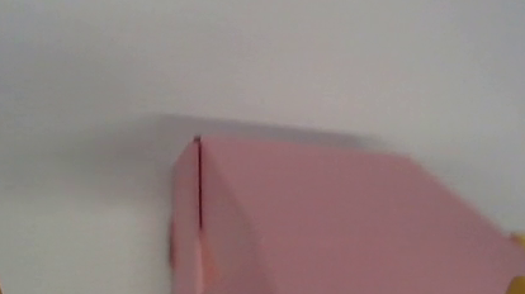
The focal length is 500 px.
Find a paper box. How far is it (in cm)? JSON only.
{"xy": [425, 269], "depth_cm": 20.6}
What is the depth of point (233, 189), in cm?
22.8
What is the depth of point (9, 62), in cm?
28.0
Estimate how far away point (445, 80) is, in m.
0.43
